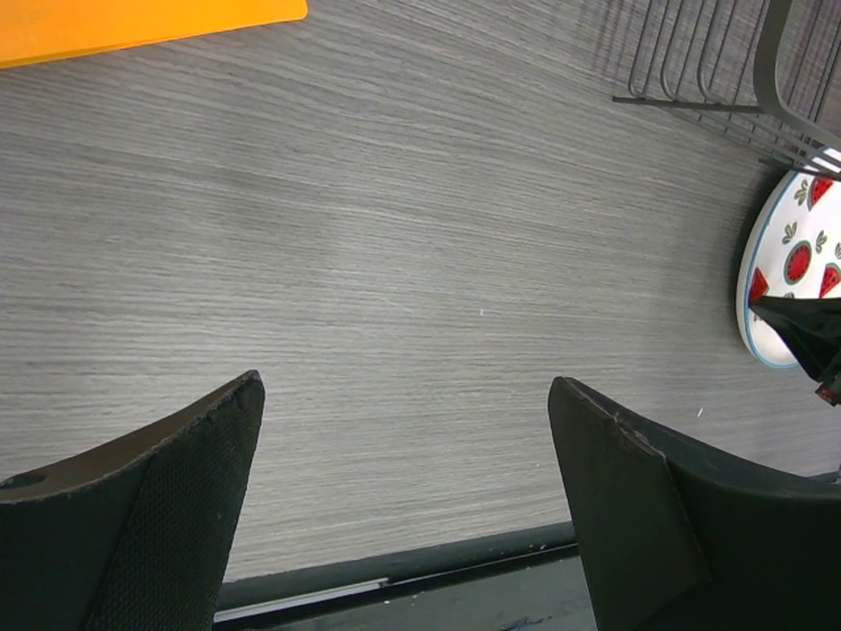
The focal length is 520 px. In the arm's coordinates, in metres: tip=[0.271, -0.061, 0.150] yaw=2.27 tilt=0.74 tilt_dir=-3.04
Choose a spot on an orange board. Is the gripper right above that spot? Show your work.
Orange board: pixel (40, 29)
Spot straight below the gripper: (290, 286)
Gap right in the picture ~ -0.088 m
Gap up in the picture ~ 0.108 m
Picture right, in the arm's axes = (cos(yaw), sin(yaw)) = (cos(2.27), sin(2.27)) = (-0.644, 0.765)
Picture up, in the arm's axes = (-sin(yaw), cos(yaw)) = (-0.765, -0.644)
Move = gap right * picture right + gap up * picture up = -0.088 * (-0.644, 0.765) + 0.108 * (-0.765, -0.644) = (-0.026, -0.137) m
Target = tip + move = (0.271, -0.061) + (-0.026, -0.137) = (0.245, -0.198) m
Distance to move = sqrt((-0.026)**2 + (-0.137)**2) = 0.139 m
Lined up (within 0.02 m)? 0.139 >= 0.02, so no
